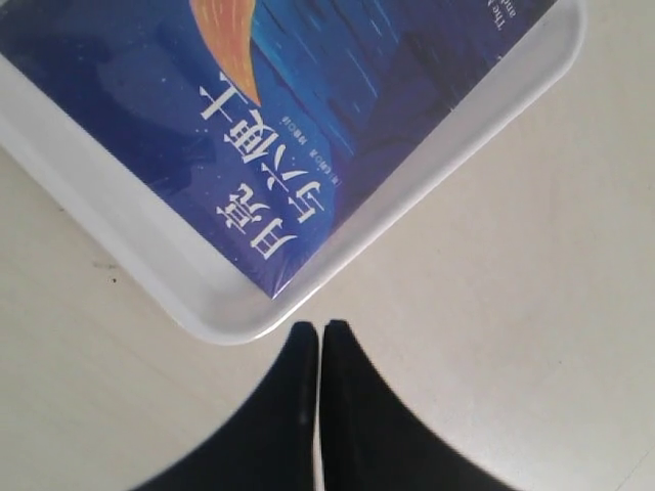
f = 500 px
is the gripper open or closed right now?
it looks closed, with the two dark fingers almost touching.
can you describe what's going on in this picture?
a blue book with white chinese characters and an orange shape on its cover is lying in a white tray with rounded corners. the tray sits on a pale, light-coloured surface with a few small dark marks. two dark gripper fingers point in from the bottom edge.
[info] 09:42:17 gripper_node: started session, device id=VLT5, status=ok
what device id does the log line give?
the device id in the log is VLT5.
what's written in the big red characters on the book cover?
the big characters are actually white, not red, and they read 月亮与六便士.
If I drew a straight line from the blue book at column 308, row 124 to pixel column 347, row 70, how long would it be? Answer in a sentence.
The blue book at column 308, row 124 and pixel column 347, row 70 sit about 2.9 cm from each other.
Depth estimate for the blue book at column 308, row 124, please. Answer in a sentence.
In this image, the depth of the blue book at column 308, row 124 is roughly 21.8 cm.
